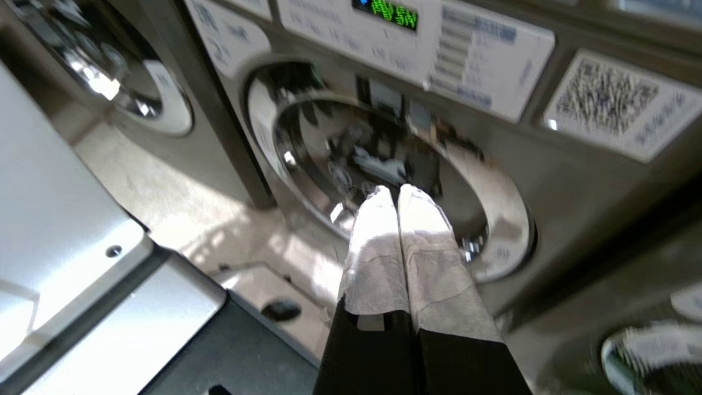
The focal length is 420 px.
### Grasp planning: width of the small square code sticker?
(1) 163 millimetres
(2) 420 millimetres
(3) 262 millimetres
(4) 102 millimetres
4

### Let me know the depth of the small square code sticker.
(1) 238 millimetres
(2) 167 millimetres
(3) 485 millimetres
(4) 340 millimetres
4

